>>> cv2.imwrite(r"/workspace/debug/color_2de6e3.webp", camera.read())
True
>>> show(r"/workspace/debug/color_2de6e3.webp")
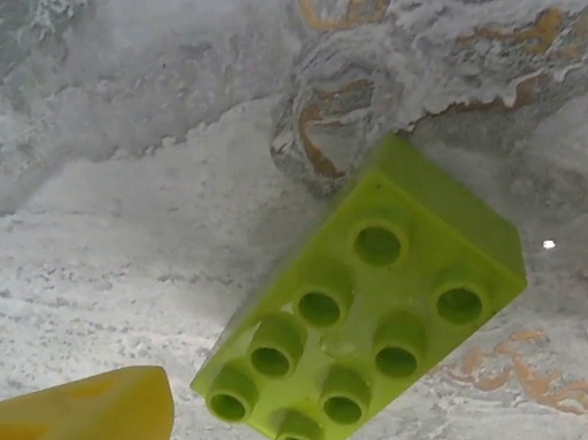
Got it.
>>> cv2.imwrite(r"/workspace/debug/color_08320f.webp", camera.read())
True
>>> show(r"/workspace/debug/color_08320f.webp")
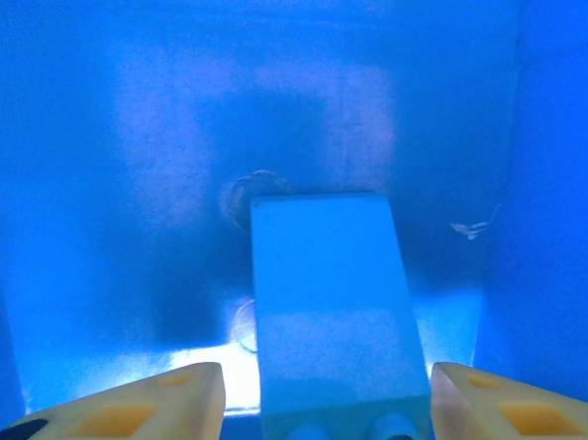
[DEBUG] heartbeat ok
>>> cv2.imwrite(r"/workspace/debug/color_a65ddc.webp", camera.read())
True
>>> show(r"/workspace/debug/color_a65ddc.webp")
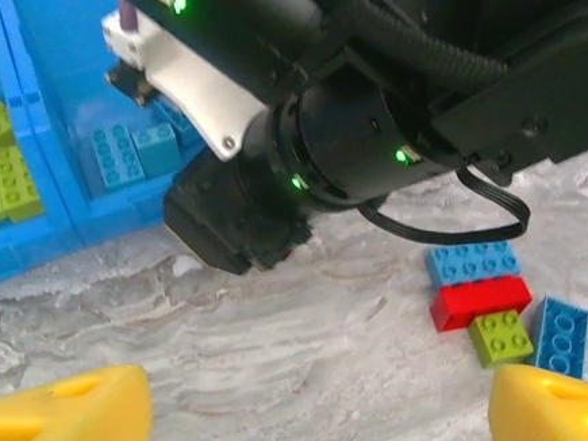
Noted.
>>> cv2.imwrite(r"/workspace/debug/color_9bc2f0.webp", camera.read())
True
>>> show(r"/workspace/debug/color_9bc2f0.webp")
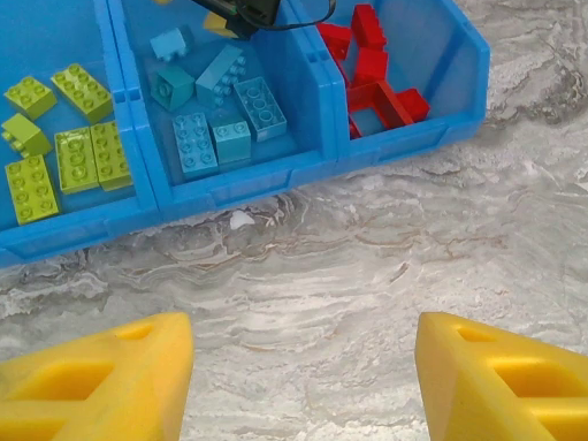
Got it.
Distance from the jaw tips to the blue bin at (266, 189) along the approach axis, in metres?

0.275

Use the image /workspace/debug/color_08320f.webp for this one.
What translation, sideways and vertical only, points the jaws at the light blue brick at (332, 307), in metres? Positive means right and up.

(0.001, 0.026)

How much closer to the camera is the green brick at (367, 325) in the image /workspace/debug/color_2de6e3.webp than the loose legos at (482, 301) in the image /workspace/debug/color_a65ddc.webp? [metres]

0.275

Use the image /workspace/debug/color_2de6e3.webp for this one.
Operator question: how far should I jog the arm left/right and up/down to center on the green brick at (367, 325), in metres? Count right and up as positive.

(-0.002, 0.013)

